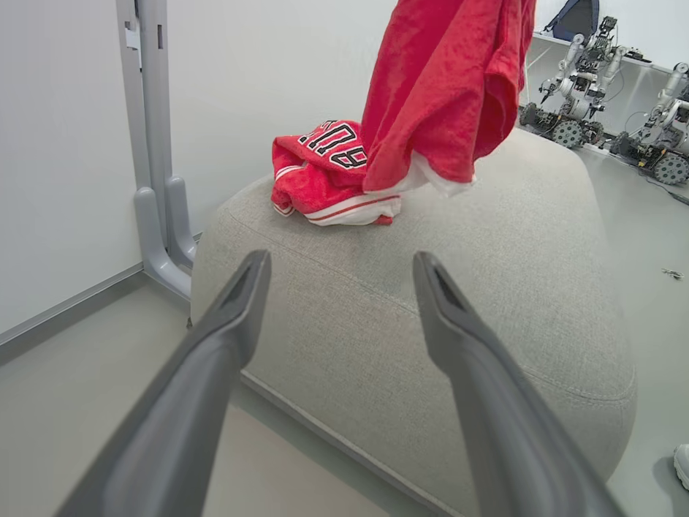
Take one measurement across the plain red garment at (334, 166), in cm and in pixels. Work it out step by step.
Physical size ≈ 12.8 cm
Edge pixels: (334, 120), (336, 224)
Size in the image = √((336 − 334)² + (224 − 120)²) = 104 px
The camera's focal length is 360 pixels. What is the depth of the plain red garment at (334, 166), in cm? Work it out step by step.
Distance = focal length × physical size ÷ size in the image = 360 × 12.8 ÷ 104 = 44.3 cm
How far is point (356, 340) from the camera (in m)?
0.387
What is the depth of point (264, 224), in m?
0.449
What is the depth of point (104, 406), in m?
0.538
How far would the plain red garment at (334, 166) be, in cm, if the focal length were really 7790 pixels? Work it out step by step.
Distance = focal length × physical size ÷ size in the image = 7790 × 12.8 ÷ 104 = 958.8 cm
